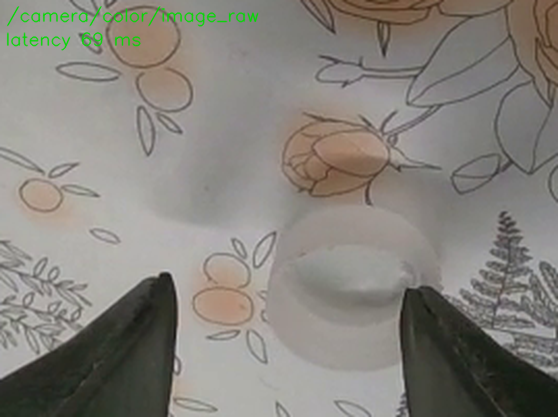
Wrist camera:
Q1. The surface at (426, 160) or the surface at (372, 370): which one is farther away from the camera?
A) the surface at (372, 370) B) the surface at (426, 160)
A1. A)

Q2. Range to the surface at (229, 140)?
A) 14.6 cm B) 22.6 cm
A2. A)

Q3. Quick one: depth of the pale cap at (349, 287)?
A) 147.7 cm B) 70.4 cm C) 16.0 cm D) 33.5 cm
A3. C)

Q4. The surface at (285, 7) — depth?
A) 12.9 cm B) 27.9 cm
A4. A)

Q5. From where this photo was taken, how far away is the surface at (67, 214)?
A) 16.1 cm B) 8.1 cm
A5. A)

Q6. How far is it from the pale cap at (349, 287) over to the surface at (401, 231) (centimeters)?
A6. 1.6 cm

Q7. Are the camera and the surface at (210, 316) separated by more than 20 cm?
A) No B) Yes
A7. A)

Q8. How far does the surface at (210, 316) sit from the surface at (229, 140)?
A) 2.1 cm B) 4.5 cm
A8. B)

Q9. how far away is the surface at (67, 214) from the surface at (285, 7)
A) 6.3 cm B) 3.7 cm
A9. A)

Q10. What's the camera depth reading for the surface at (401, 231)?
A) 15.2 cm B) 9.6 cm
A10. A)

